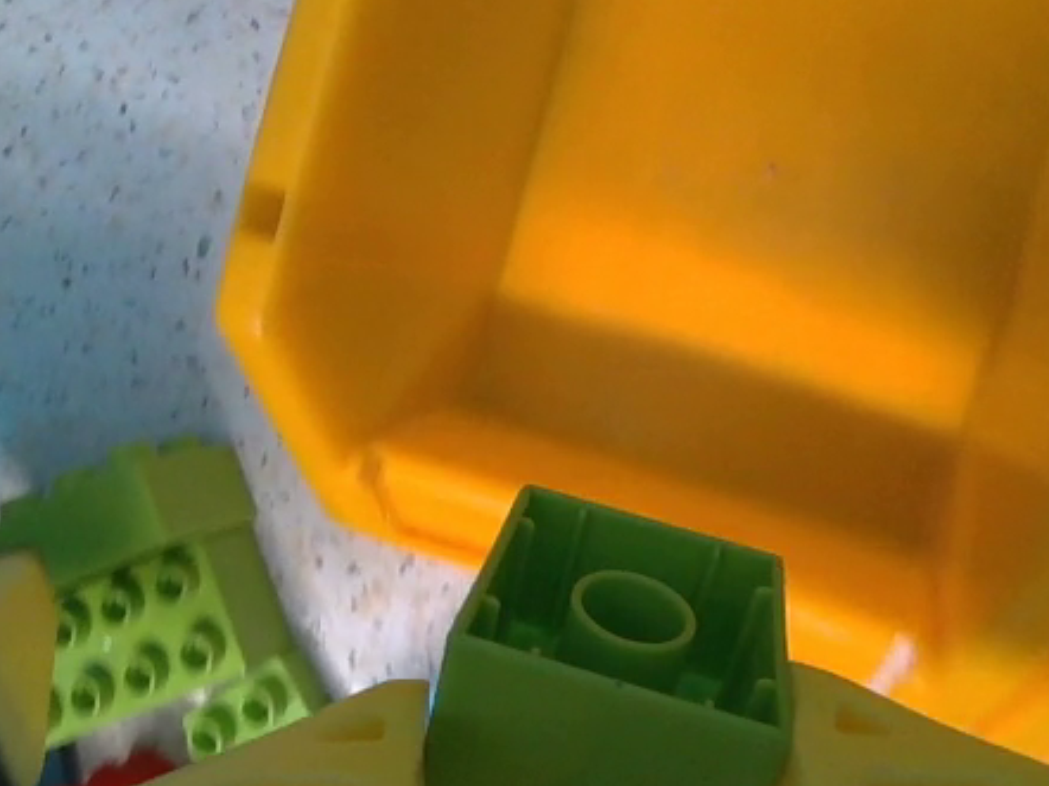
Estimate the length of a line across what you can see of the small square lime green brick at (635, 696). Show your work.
Actual size ≈ 2.9 cm
Opposite edges: (447, 642), (791, 742)
Size in pixels = √((791 − 447)² + (742 − 642)²) = 358 px
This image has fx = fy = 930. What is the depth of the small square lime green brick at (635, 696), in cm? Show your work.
Depth = focal length × actual size / size in pixels = 930 × 2.9 / 358 = 7.5 cm
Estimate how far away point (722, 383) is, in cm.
18.8
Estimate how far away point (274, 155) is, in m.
0.127
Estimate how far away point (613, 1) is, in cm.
19.0
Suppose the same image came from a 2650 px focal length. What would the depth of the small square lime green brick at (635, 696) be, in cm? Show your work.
Depth = focal length × actual size / size in pixels = 2650 × 2.9 / 358 = 21.5 cm
